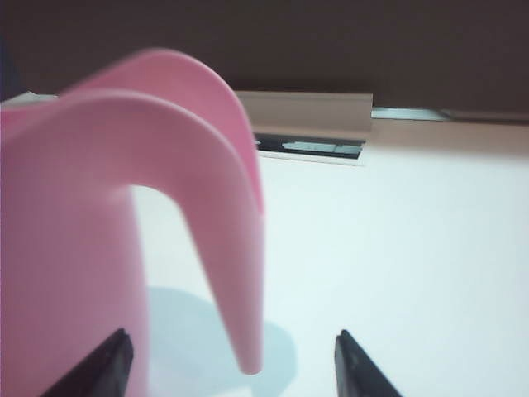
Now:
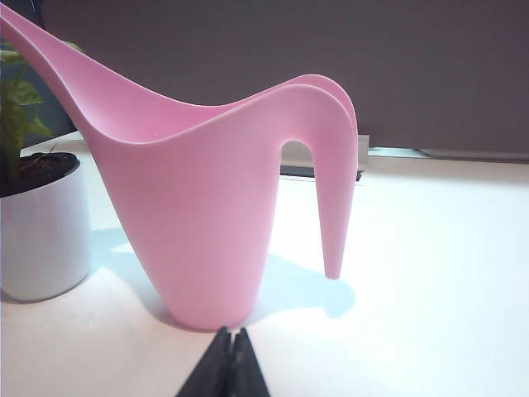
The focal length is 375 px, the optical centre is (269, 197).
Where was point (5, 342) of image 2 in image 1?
out of view
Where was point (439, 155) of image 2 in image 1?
[466, 118]
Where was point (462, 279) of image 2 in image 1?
[507, 340]
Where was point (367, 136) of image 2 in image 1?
[370, 96]
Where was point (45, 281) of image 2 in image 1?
out of view
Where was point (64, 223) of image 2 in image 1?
out of view
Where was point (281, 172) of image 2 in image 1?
[263, 146]
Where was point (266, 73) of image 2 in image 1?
[241, 12]
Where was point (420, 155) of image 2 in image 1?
[441, 117]
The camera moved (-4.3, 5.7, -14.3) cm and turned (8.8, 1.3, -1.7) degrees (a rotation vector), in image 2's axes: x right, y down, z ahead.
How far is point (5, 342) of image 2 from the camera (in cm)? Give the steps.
Same point in image 1: out of view, so can't triangulate
Depth: about 34.2 cm
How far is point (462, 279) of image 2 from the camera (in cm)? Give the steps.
Same point in image 1: (507, 340)
Lens distortion: small
Corrected for the turn = (507, 340) rotated by (-8.8, -1.3, 1.7) degrees = (507, 416)
Shift in y = 416 - 279 = 137 px
Pixels from centre = 416 - 197 = 219 px
Depth = (focal length * move down - pixels from centre * move ahead) / shift = (375 * 5.7 - 219 * (-14.3)) / 137 = (2137.5 - (-3131.7)) / 137 = 5269.2 / 137 = 38.5 cm
